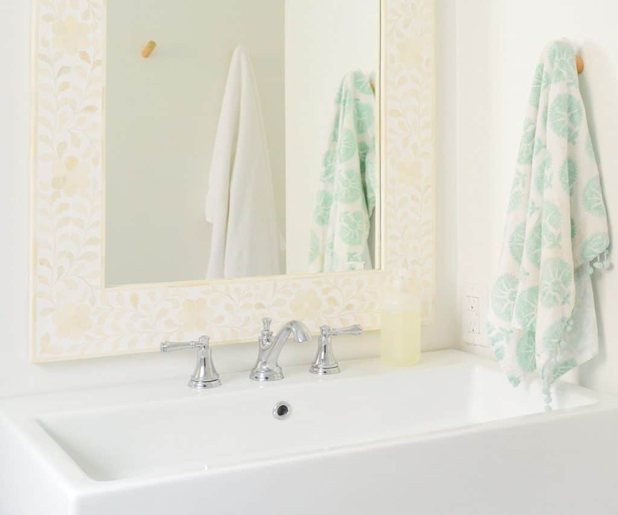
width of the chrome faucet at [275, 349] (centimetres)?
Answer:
4.4 centimetres.
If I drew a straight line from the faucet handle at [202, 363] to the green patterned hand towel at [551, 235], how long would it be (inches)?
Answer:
23.7 inches.
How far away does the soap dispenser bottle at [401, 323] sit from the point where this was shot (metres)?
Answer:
1.842 metres.
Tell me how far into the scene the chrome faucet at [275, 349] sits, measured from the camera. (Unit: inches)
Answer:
68.2 inches.
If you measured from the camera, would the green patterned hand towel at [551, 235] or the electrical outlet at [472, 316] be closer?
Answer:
The green patterned hand towel.
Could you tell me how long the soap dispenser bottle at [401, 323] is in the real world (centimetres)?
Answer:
17.3 centimetres.
